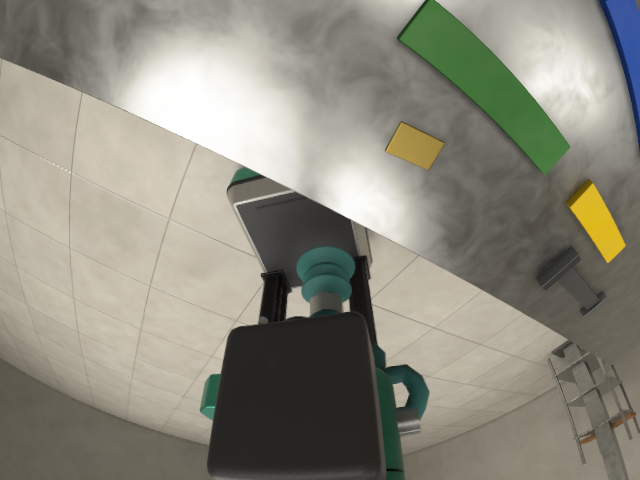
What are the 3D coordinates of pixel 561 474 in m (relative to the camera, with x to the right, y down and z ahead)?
(3.202, 3.109, 2.521)

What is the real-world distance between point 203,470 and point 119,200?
511.0cm

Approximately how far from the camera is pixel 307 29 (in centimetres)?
25.6

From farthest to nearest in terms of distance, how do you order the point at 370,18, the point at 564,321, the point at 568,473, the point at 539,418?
the point at 539,418
the point at 568,473
the point at 564,321
the point at 370,18

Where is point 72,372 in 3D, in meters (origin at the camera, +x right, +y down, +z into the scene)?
(-3.122, 1.671, 2.919)

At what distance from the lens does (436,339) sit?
85.32 inches

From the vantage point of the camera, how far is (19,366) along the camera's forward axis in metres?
3.225

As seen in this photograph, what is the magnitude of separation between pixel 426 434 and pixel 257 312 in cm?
391.5

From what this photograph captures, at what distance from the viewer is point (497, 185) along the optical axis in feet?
1.203

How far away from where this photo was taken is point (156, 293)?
5.948 feet

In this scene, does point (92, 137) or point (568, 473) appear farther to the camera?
point (568, 473)

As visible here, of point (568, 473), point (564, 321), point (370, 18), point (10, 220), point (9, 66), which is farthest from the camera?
point (568, 473)

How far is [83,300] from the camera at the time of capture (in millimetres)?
1904

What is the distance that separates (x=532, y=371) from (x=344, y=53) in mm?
3841

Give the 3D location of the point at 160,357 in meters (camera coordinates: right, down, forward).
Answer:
(-1.373, 1.011, 2.379)

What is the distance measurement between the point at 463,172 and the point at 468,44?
0.157 metres

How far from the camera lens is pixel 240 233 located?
1507 millimetres

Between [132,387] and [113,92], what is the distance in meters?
3.778

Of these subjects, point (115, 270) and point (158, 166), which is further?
point (115, 270)

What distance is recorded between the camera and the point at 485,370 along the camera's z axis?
2623 millimetres

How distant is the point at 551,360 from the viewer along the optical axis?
2685 millimetres

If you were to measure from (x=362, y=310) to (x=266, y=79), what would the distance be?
0.908m
